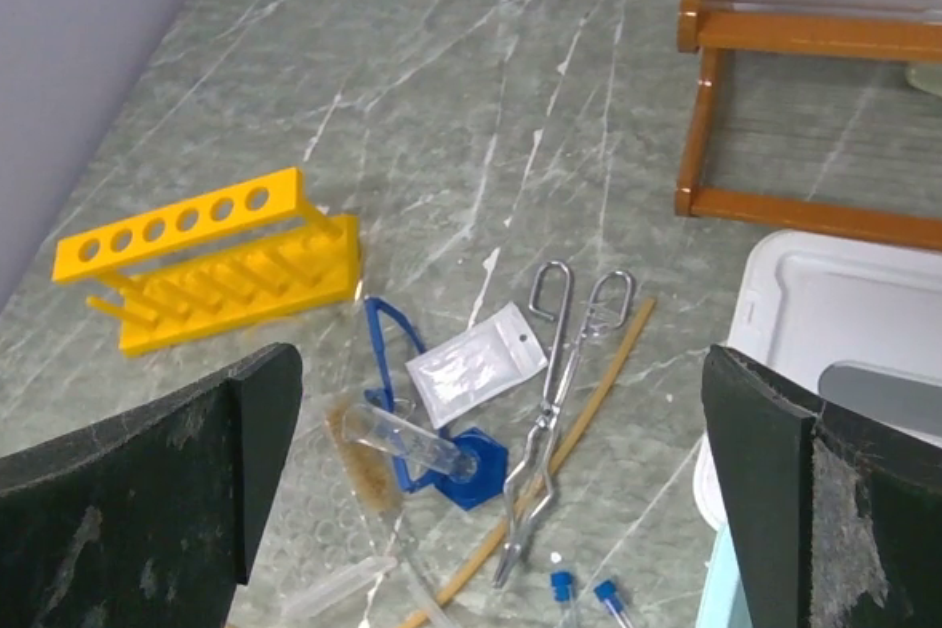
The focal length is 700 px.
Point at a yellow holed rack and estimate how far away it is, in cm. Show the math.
Location: (290, 272)
Opposite edges: (112, 288), (357, 223)
Size in pixels = sqrt((357 - 112)^2 + (288 - 223)^2) = 253 px
Physical size ≈ 22.0 cm
Depth = focal length * physical size / size in pixels = 700 * 22.0 / 253 = 60.9 cm
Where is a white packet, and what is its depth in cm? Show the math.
Location: (491, 357)
Opposite edges: (421, 396), (534, 332)
Size in pixels = sqrt((534 - 421)^2 + (396 - 332)^2) = 130 px
Physical size ≈ 9.7 cm
Depth = focal length * physical size / size in pixels = 700 * 9.7 / 130 = 52.2 cm
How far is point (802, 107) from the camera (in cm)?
53.6
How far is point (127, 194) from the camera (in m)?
0.714
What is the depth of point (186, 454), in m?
0.102
